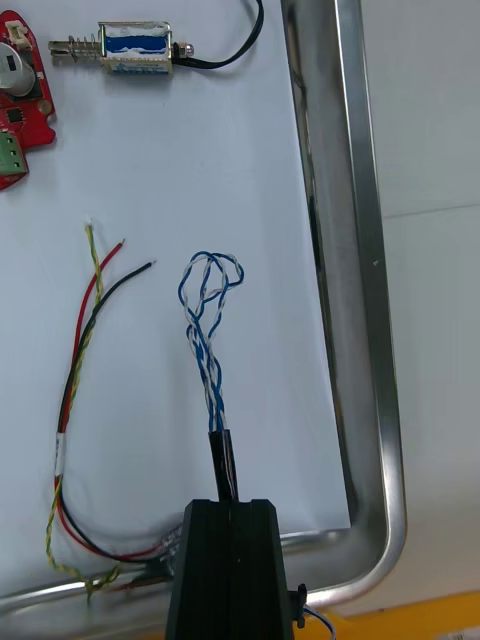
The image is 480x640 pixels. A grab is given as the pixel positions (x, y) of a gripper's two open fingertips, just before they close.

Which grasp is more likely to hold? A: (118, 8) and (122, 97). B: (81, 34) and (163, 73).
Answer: A

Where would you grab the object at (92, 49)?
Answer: [[120, 7], [125, 99]]

